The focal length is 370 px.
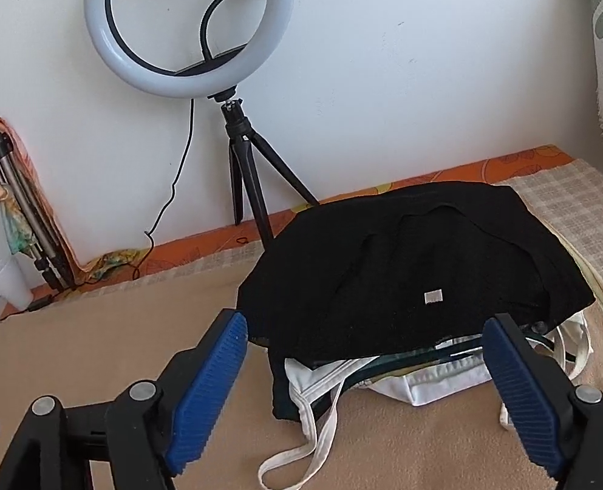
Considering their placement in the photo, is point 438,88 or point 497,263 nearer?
point 497,263

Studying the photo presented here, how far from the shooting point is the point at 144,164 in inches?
20.97

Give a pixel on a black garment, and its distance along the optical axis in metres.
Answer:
(413, 260), 0.287 metres

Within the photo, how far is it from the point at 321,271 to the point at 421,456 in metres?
0.168

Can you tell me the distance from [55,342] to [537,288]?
625 mm

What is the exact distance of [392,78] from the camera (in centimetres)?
46.4

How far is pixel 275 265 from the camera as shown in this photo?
1.066ft

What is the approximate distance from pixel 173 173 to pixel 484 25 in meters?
0.501

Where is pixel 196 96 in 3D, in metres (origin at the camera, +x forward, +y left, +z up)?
(0.413, 0.131, 0.173)

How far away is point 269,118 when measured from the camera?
0.498 metres

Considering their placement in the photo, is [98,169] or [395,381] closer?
[395,381]

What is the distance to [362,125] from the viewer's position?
0.507 m

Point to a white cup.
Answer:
[10, 288]

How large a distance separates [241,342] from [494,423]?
221 mm

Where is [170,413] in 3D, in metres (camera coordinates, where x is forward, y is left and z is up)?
(0.073, 0.030, -0.037)

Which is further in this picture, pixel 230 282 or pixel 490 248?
pixel 230 282

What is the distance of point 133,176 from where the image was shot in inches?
21.40

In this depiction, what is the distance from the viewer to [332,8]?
40.8cm

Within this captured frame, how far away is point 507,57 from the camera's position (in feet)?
1.421
